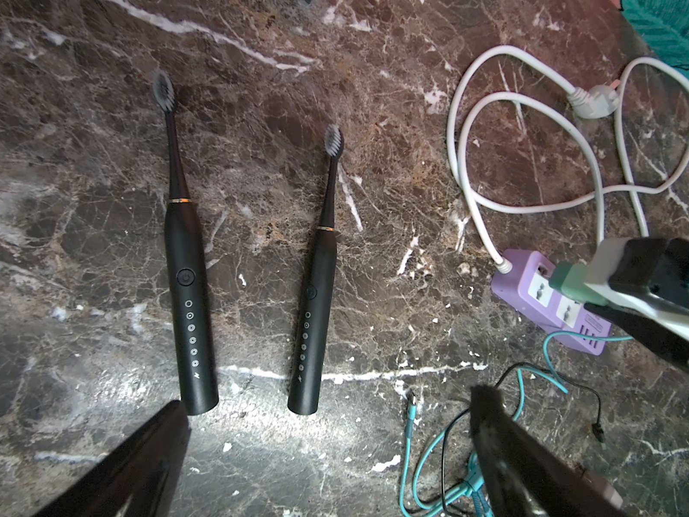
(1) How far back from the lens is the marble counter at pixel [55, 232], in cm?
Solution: 17.4 centimeters
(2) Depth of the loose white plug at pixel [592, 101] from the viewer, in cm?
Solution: 34.5 centimeters
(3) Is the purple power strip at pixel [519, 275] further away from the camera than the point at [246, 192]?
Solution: yes
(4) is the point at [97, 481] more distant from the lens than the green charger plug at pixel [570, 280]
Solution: no
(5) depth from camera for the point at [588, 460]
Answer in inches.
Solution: 16.1 inches
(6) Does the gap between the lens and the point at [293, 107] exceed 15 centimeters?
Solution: yes
